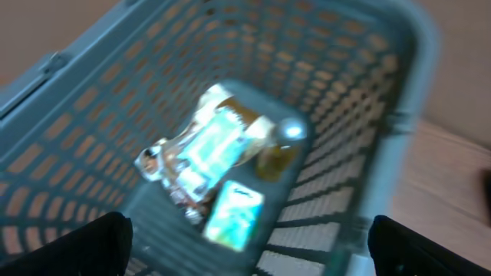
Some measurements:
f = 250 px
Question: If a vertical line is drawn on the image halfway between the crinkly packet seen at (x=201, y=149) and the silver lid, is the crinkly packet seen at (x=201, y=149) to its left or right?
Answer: left

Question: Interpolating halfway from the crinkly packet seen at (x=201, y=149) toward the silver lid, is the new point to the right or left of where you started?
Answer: right

